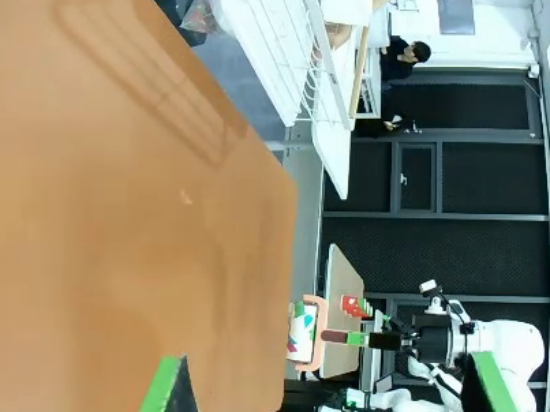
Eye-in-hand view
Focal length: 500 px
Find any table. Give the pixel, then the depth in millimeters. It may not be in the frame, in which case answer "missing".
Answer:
column 25, row 236, 408 mm
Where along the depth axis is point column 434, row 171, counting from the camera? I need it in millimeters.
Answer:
3364 mm
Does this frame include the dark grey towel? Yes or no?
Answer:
No
